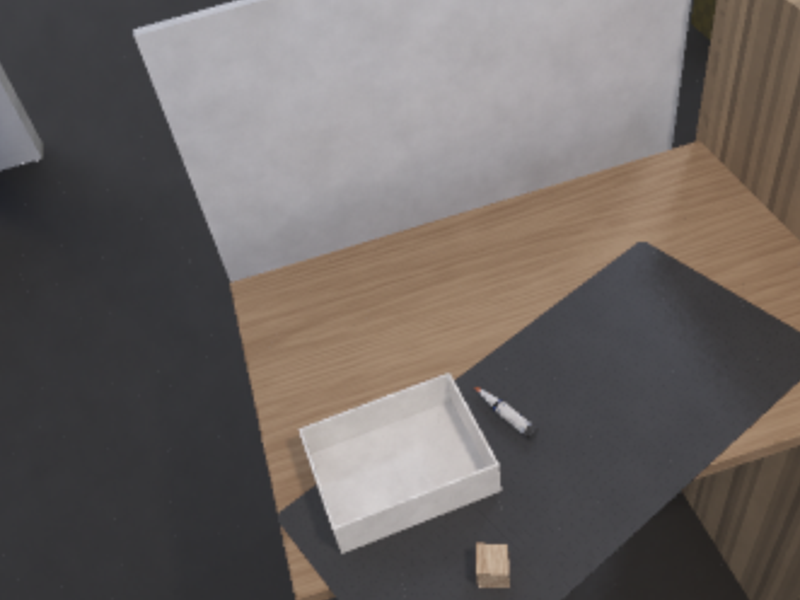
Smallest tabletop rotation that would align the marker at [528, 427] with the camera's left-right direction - 49°
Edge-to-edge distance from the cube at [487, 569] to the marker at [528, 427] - 15.9cm
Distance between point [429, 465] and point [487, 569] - 17.0cm
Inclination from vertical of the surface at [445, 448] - 90°
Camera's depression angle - 47°
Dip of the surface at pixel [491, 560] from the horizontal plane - 1°
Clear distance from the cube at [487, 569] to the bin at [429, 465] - 6.7cm
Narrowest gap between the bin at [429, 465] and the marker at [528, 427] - 3.3cm
